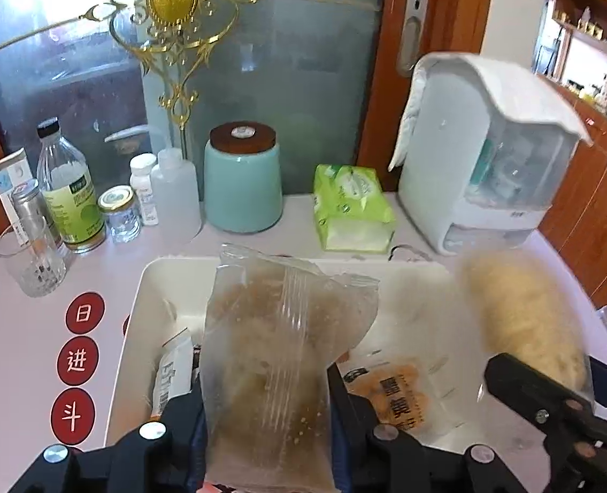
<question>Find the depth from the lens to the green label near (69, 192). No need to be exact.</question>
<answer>33 centimeters.</answer>
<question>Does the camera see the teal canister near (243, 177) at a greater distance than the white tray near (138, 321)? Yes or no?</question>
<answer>Yes.</answer>
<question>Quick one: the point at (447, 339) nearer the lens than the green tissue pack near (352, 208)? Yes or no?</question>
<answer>Yes.</answer>
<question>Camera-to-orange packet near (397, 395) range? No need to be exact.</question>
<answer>26 centimeters.</answer>
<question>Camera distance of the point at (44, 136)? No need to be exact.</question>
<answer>29 centimeters.</answer>
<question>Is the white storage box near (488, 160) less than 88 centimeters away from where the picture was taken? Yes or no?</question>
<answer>Yes.</answer>
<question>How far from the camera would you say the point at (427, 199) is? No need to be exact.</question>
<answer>46 centimeters.</answer>
